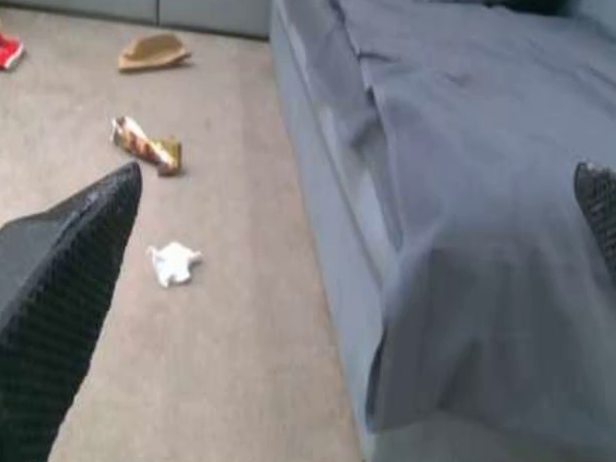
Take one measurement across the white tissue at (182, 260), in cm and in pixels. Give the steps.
Physical size ≈ 7.3 cm
Edges: (154, 268), (200, 256)
Size in the image = √((200 − 154)² + (268 − 256)²) = 48 px
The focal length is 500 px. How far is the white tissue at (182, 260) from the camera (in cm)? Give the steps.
Depth = focal length × physical size ÷ size in the image = 500 × 7.3 ÷ 48 = 76.0 cm
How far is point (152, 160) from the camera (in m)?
1.015
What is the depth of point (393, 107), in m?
0.489
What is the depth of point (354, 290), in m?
0.601
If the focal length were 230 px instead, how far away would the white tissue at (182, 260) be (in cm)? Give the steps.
Depth = focal length × physical size ÷ size in the image = 230 × 7.3 ÷ 48 = 35.0 cm
